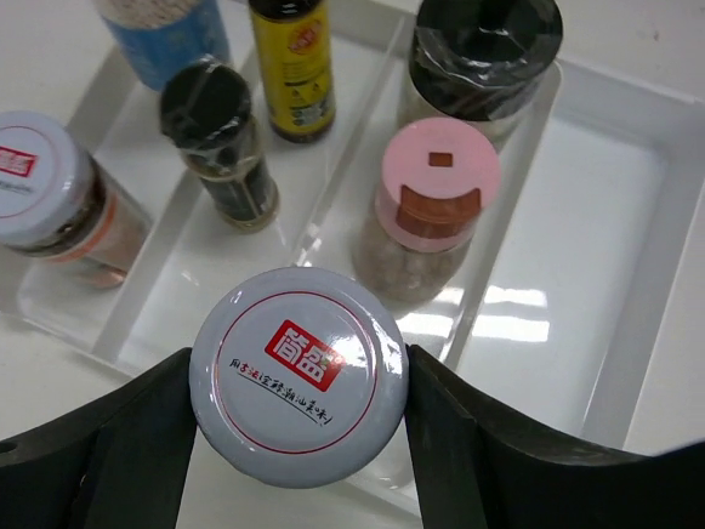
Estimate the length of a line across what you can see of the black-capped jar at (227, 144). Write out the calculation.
Actual size ~ 3.6 cm
Edge pixels: (193, 169), (256, 124)
Size in pixels = sqrt((256 - 193)**2 + (169 - 124)**2) = 77 px
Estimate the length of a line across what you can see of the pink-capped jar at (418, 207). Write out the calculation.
Actual size ~ 4.1 cm
Edge pixels: (376, 194), (474, 226)
Size in pixels = sqrt((474 - 376)**2 + (226 - 194)**2) = 103 px
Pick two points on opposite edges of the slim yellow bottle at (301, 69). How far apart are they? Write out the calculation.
Actual size ~ 3.6 cm
Edge pixels: (261, 72), (330, 67)
Size in pixels = sqrt((330 - 261)**2 + (72 - 67)**2) = 69 px
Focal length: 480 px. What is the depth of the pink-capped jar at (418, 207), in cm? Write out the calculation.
Depth = focal length * actual size / size in pixels = 480 * 4.1 / 103 = 19.1 cm
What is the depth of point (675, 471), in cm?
4.0
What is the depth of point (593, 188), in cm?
29.7
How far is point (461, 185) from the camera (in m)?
0.18
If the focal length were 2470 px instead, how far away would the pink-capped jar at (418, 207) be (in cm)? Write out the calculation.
Depth = focal length * actual size / size in pixels = 2470 * 4.1 / 103 = 98.3 cm
